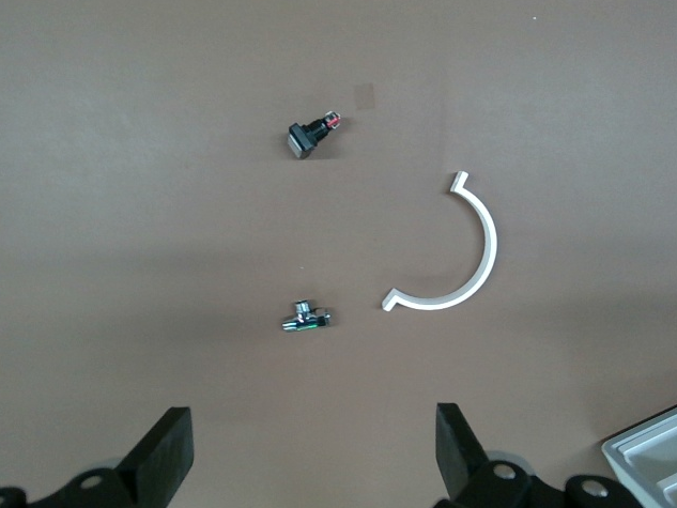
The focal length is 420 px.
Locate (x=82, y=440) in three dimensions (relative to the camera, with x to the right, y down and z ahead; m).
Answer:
(-0.363, 0.264, 0.584)

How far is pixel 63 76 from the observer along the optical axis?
0.50m

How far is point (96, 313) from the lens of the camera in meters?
0.55

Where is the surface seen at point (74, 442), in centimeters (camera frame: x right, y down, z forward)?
(-37.6, 26.8, 58.5)

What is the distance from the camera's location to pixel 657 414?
55.1 cm

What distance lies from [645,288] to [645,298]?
14mm

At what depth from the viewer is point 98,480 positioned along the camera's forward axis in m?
0.10

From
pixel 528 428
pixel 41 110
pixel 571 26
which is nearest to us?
pixel 571 26

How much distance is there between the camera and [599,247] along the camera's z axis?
515mm

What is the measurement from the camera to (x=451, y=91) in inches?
19.28

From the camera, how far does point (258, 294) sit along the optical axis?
54.1 cm

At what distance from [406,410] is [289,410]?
16.1 centimetres

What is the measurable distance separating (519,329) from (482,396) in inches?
4.07

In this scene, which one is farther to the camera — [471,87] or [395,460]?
[395,460]

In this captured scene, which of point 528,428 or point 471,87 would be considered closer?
point 471,87

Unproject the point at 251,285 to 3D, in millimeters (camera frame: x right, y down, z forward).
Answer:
(-112, 40, 539)

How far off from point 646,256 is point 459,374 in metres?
0.28

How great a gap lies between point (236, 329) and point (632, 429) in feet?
1.81

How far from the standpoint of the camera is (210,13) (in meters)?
0.48

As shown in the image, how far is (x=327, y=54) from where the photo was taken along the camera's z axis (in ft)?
1.60

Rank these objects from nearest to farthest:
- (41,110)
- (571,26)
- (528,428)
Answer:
1. (571,26)
2. (41,110)
3. (528,428)

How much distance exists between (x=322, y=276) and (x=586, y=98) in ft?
1.25
